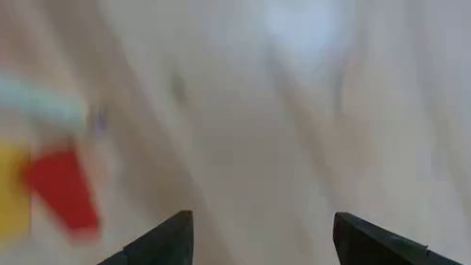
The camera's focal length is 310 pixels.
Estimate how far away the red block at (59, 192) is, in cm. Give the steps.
True size ~ 6.0 cm
Edges: (44, 153), (76, 237)
Size in pixels = sqrt((76 - 44)**2 + (237 - 153)**2) = 90 px
Depth = focal length * true size / size in pixels = 310 * 6.0 / 90 = 20.7 cm
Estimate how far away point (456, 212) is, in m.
0.18
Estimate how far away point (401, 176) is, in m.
0.18
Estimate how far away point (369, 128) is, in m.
0.18
